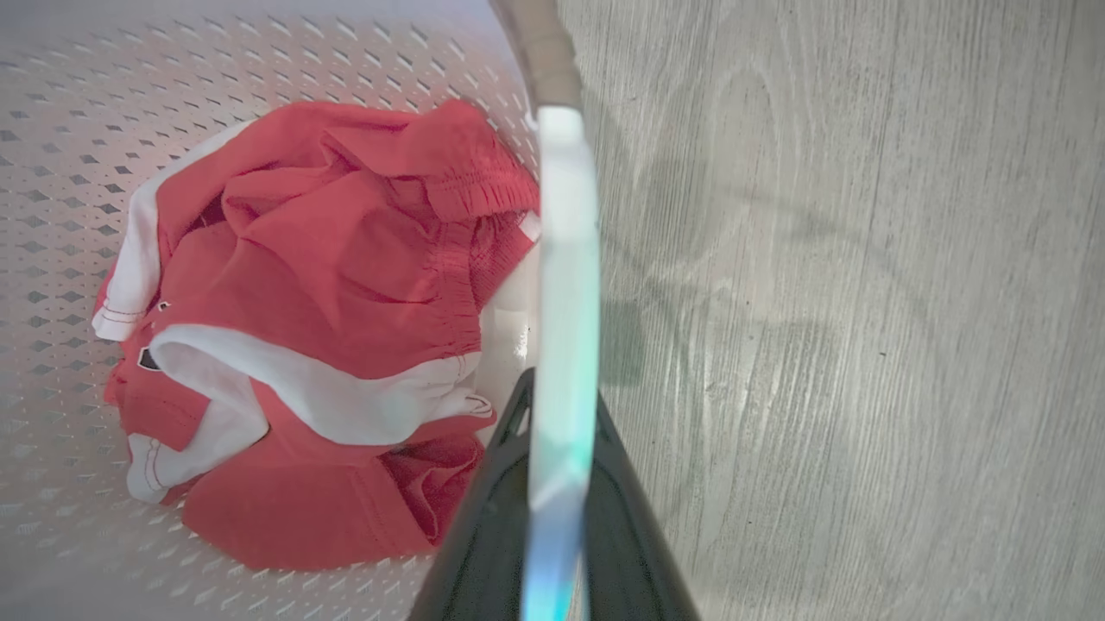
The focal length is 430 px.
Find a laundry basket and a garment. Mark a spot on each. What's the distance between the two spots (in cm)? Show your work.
Laundry basket: at (132, 74), depth ≈ 17.0 cm
Garment: at (328, 240), depth ≈ 16.3 cm
Difference across the image ≈ 11.6 cm
Depth difference = 17.0 - 16.3 = 0.7 cm
Distance = √(difference across the image² + depth difference²) = √(11.6² + 0.7²) = 11.6 cm
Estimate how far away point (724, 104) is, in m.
0.222
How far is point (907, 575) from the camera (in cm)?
22.7
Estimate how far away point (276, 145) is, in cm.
17.4
